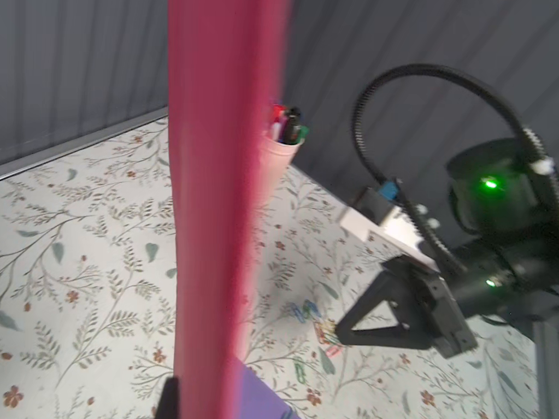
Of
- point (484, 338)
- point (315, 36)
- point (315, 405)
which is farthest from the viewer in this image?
point (315, 36)

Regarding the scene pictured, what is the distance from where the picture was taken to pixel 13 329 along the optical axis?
0.319 meters

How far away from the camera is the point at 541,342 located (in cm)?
73.4

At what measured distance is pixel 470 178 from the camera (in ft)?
1.303

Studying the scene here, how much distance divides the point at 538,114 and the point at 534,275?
36.2cm

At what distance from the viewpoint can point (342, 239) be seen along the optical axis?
0.678m

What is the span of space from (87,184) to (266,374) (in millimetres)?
333

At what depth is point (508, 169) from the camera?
38.6 cm

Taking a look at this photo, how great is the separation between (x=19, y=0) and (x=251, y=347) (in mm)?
468

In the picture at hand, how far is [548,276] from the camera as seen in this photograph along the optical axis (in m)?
0.389

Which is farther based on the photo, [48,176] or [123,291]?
[48,176]

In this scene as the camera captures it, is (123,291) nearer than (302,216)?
Yes

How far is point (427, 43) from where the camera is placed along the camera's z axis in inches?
26.34

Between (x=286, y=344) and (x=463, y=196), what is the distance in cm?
24.4

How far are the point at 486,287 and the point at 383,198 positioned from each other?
108mm

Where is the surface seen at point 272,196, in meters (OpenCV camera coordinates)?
(-0.018, -0.023, 0.673)

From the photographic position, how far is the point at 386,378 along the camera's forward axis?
0.522 m

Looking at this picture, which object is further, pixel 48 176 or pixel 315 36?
pixel 315 36

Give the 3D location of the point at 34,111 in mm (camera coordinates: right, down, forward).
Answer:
(-352, -132, 457)

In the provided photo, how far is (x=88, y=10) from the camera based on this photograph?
440mm

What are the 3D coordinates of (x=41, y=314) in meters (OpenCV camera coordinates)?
(-0.248, 0.106, 0.342)

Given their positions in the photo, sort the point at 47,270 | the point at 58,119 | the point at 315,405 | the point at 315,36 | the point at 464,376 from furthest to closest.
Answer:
the point at 315,36
the point at 464,376
the point at 58,119
the point at 315,405
the point at 47,270

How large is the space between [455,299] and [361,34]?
1.586 ft
